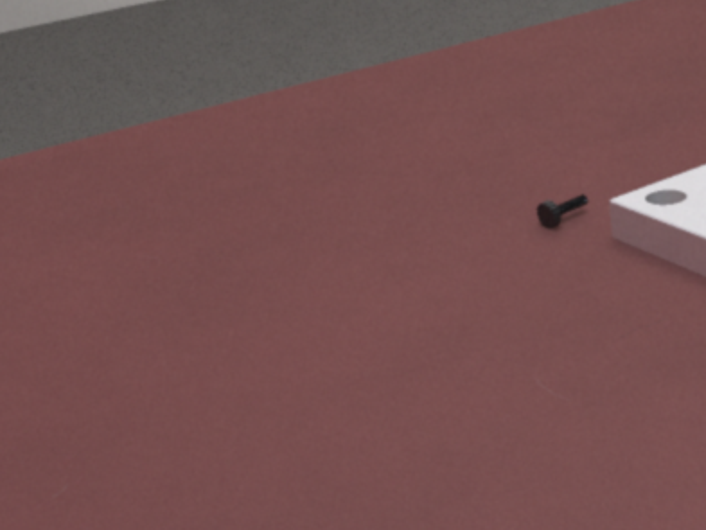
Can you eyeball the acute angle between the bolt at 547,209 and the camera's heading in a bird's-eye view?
60 deg.
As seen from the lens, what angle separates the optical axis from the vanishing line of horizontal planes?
23 deg.
